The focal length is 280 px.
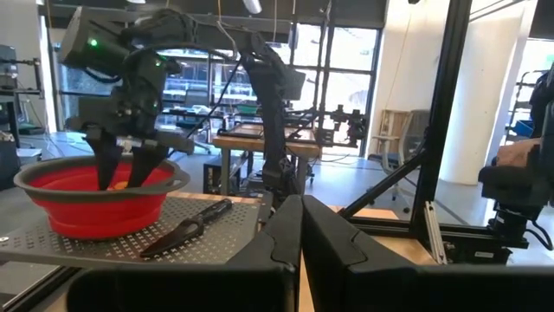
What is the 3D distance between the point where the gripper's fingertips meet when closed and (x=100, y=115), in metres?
0.358

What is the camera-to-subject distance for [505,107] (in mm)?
3542

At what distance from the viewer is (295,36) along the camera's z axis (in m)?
3.619

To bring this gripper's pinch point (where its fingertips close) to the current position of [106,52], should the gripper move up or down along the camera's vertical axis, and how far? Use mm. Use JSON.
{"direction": "up", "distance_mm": 156}

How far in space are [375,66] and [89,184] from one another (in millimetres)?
3885

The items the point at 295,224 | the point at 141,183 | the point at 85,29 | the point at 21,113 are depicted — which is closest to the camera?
the point at 295,224

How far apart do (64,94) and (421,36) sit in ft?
15.854

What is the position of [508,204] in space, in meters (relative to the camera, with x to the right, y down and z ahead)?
(0.577, 0.114, 0.696)

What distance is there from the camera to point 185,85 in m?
3.704

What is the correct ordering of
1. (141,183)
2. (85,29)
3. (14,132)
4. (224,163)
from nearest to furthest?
1. (85,29)
2. (141,183)
3. (224,163)
4. (14,132)

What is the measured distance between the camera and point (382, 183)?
27.92 inches

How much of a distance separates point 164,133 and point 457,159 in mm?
4190

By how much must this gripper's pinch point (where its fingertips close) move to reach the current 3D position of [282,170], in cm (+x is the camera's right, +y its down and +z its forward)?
(-0.1, 0.9, 57.2)

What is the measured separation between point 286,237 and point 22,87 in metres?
4.611

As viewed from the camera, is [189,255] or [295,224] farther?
[189,255]

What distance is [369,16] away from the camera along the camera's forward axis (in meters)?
3.672

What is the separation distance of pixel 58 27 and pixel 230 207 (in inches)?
183.09

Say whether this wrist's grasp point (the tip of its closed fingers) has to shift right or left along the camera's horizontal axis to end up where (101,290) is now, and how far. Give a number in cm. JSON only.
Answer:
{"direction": "left", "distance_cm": 3.2}

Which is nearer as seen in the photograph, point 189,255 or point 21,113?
point 189,255

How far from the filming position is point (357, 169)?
4.151 meters

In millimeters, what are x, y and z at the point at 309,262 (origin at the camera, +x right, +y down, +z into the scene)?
(10, 33, 89)

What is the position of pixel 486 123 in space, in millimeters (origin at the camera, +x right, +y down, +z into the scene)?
(2666, -453, 3570)

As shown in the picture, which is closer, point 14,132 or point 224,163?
point 224,163

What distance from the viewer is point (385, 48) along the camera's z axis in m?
3.676

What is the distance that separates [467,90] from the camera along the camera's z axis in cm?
357.0

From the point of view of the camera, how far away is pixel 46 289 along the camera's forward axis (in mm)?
442

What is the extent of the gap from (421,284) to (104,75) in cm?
47.2
